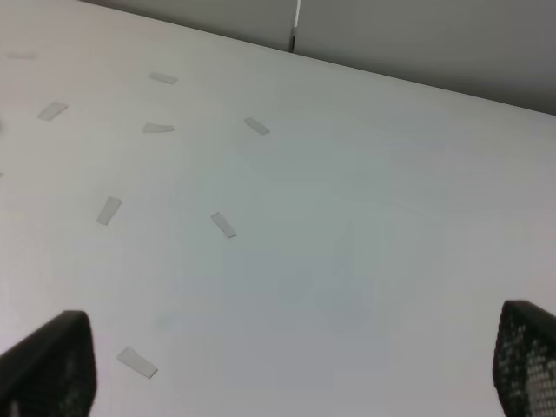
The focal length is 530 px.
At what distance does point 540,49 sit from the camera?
0.63 metres

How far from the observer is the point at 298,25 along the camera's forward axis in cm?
67.4

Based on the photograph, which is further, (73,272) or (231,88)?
(231,88)

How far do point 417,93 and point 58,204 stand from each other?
17.02 inches

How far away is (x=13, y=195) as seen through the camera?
45.8 centimetres

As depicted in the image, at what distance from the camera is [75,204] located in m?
0.46

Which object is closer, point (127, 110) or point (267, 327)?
point (267, 327)

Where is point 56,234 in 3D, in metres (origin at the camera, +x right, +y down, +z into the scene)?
(-0.182, 0.020, 0.435)

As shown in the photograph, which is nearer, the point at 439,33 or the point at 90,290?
the point at 90,290

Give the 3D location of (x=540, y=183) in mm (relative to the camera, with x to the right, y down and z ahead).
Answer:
(279, -27, 571)

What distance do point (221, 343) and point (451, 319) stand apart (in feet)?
0.62

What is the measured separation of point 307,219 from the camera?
1.600 ft

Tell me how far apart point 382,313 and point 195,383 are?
16.0cm

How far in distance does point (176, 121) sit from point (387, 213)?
236 millimetres

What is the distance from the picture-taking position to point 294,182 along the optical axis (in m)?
0.52

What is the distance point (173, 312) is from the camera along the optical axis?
0.40 metres

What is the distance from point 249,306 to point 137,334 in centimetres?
8.6

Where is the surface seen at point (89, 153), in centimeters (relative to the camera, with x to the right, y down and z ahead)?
(-18.0, -5.3, 50.6)

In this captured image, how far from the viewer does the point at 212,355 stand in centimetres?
38.0

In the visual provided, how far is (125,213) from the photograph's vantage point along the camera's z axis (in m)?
0.46

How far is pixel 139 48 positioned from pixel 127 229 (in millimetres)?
287
